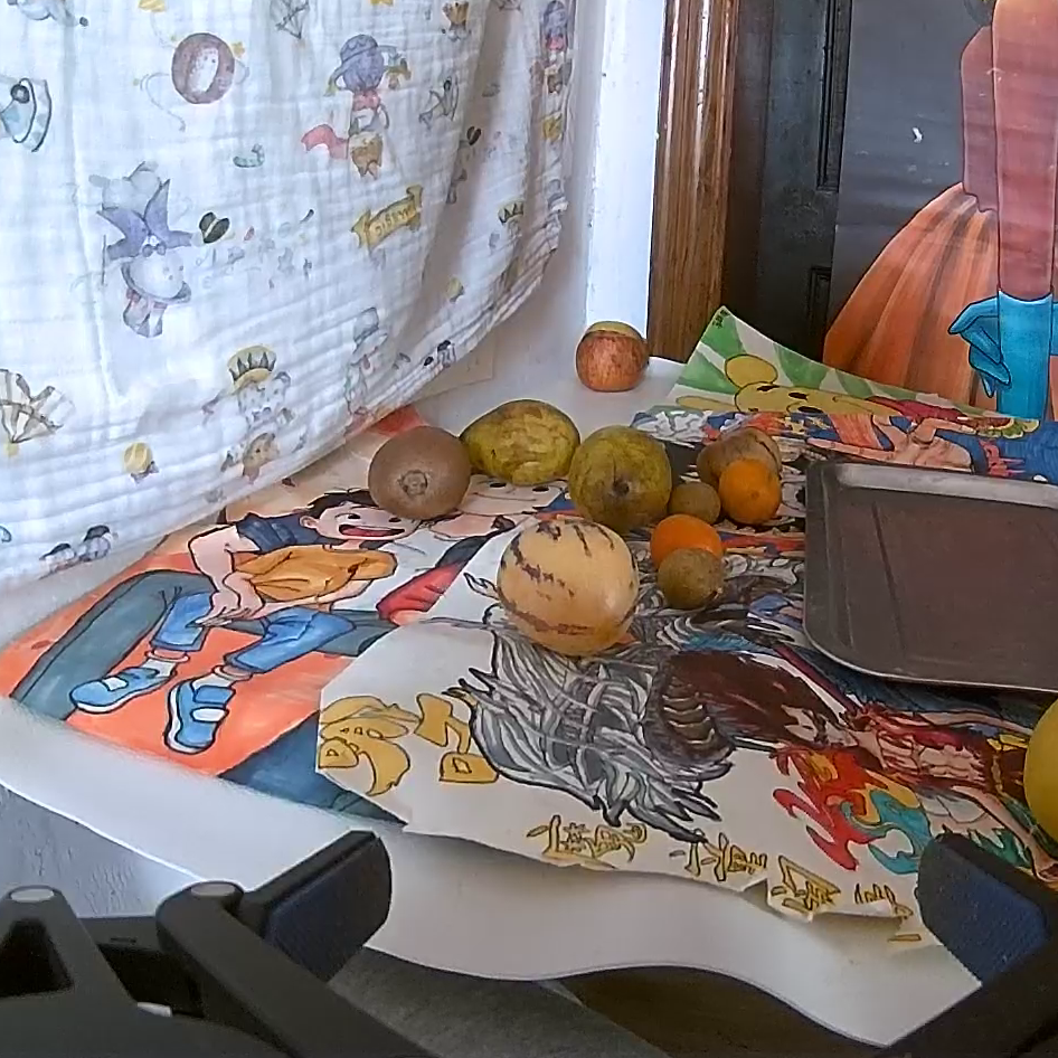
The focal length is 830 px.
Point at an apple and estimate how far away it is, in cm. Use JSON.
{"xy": [612, 356], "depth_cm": 73.3}
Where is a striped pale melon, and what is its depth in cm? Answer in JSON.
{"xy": [567, 587], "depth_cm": 28.9}
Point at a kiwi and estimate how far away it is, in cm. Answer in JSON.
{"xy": [419, 473], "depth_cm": 40.6}
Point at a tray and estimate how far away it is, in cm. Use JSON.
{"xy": [1007, 591], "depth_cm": 39.8}
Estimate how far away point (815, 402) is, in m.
0.758
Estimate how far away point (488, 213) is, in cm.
54.3
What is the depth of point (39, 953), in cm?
6.8
